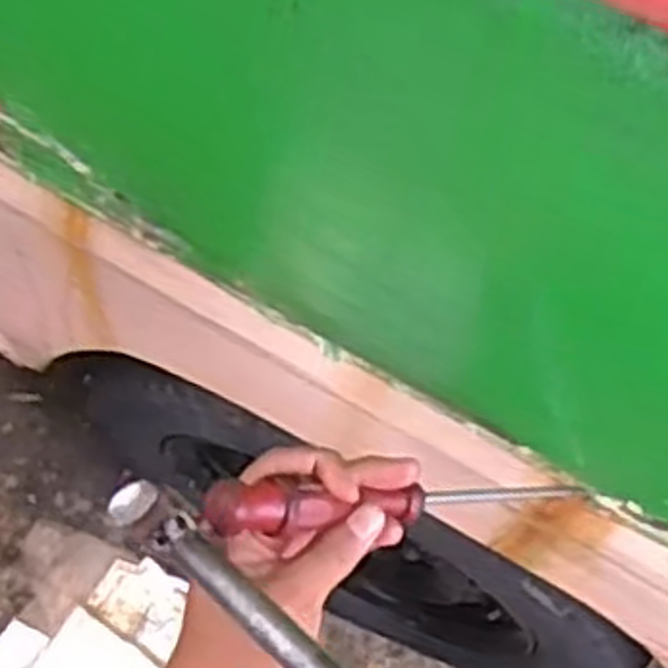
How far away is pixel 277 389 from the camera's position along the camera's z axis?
68.9cm

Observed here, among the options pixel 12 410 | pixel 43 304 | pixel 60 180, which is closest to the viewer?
pixel 60 180

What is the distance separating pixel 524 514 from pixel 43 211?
31.8 centimetres

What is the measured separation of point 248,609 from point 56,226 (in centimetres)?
32.5

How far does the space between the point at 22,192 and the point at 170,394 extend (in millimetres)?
306

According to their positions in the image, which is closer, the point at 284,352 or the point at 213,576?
the point at 213,576

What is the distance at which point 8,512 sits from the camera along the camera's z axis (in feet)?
4.240

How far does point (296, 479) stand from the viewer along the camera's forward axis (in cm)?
50.0

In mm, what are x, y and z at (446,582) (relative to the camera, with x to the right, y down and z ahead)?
(101, 222, 1051)

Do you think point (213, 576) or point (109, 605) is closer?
point (213, 576)

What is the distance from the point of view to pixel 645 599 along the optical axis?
2.235 ft

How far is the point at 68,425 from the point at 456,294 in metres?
0.651

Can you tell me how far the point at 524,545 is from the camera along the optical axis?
70.9 centimetres

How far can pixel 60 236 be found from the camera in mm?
671

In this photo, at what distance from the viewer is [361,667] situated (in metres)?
1.305

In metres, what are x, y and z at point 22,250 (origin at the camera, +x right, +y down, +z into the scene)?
(-0.191, -0.051, 0.728)

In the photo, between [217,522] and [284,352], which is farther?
[284,352]

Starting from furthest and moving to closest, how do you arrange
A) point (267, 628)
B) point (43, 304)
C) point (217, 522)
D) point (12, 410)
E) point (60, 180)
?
point (12, 410) → point (43, 304) → point (60, 180) → point (217, 522) → point (267, 628)

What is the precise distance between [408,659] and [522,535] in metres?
0.665

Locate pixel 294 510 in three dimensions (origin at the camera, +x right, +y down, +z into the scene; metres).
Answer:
(-0.017, 0.074, 0.491)

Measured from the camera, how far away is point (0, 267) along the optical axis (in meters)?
0.789

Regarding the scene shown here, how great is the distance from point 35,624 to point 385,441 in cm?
33.1

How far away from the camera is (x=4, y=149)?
1.995 ft
